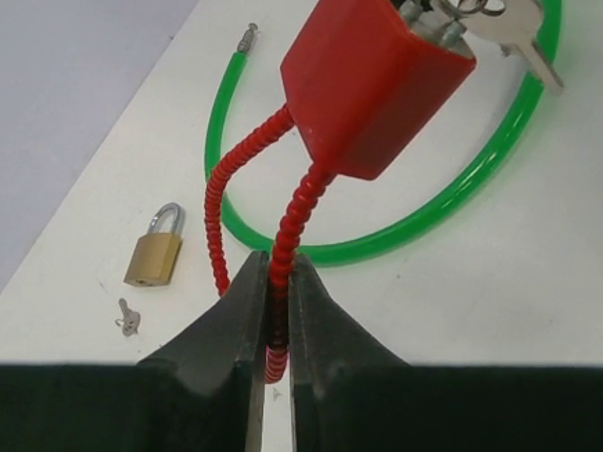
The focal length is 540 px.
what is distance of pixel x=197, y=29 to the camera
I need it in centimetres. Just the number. 59.9
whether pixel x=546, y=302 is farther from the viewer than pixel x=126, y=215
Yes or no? No
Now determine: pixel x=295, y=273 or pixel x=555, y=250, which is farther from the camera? pixel x=555, y=250
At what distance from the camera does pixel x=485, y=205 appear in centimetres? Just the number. 27.5
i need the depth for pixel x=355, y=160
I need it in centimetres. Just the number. 9.7
